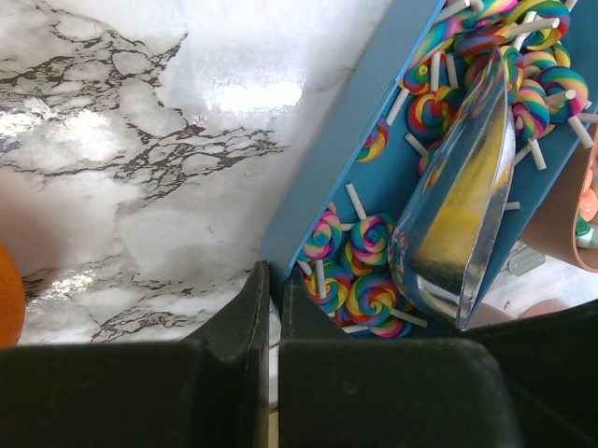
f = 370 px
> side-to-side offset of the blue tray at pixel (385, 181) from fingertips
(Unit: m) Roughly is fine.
0.05 m to the right
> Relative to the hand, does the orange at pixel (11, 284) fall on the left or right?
left
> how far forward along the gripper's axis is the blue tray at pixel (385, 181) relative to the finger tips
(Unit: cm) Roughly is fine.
5 cm
